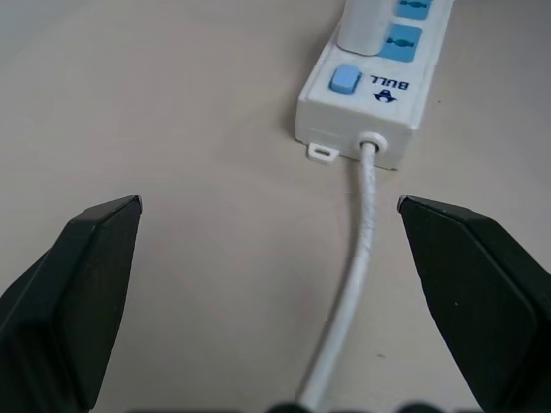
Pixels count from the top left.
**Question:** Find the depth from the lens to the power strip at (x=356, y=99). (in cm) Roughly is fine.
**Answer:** 18 cm

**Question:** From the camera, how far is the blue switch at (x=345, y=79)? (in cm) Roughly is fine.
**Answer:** 19 cm

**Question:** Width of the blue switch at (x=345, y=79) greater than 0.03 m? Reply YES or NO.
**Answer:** NO

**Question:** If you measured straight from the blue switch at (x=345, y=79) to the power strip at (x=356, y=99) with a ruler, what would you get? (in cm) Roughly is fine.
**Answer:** 1 cm

